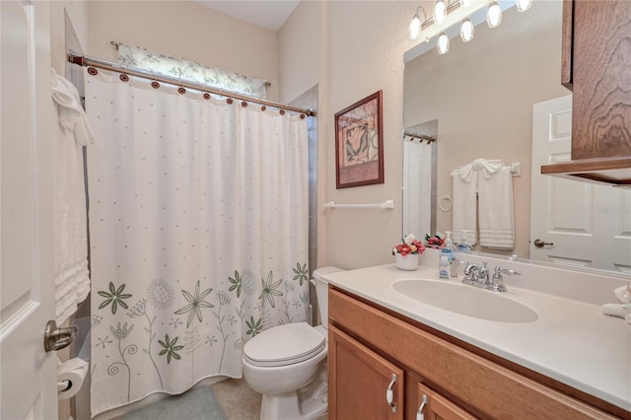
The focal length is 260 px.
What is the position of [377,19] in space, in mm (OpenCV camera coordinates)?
(363, -1125, 1545)

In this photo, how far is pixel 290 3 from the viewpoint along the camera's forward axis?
219 centimetres

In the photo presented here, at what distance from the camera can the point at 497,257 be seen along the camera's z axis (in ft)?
3.53

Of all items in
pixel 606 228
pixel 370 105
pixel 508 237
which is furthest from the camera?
pixel 370 105

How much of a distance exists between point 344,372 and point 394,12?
1813 millimetres

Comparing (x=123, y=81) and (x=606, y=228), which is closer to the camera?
(x=606, y=228)

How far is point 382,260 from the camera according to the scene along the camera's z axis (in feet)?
5.08

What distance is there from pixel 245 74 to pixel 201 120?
104cm

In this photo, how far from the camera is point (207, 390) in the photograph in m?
1.67

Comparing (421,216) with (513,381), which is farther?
(421,216)

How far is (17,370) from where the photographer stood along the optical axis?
1.48ft

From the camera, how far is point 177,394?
5.28 feet

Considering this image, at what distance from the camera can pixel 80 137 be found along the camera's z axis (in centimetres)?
103

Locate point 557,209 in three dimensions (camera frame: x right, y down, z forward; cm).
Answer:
(86, 0, 93)

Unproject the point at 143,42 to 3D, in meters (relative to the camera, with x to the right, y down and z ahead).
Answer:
(-1.33, -1.29, 2.02)

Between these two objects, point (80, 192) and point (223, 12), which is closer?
point (80, 192)

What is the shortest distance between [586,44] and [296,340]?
1.54 metres

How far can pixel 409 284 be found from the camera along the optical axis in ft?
3.66

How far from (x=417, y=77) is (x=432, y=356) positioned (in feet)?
4.18

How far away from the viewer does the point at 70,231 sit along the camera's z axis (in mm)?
1007

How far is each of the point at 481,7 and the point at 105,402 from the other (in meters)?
2.67

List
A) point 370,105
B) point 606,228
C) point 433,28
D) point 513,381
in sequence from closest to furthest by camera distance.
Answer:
point 513,381 < point 606,228 < point 433,28 < point 370,105

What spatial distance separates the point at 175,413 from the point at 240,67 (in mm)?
2644
